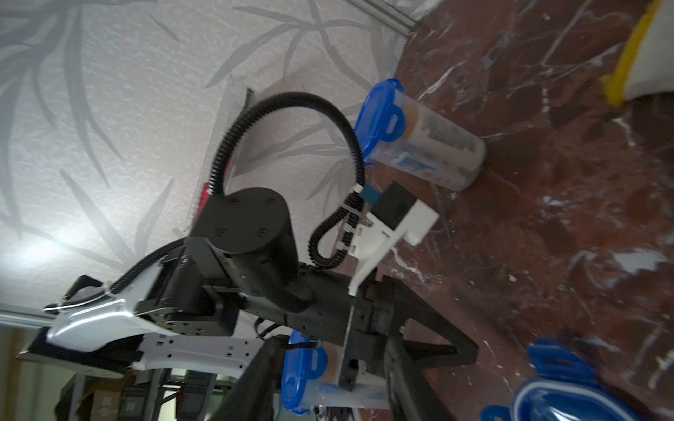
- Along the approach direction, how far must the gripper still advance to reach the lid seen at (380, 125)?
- 7.4 inches
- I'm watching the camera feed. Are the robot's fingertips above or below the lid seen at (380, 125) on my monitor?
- below
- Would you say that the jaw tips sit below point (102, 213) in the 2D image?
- yes
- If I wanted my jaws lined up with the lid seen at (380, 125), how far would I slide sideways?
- right: 1.9 inches
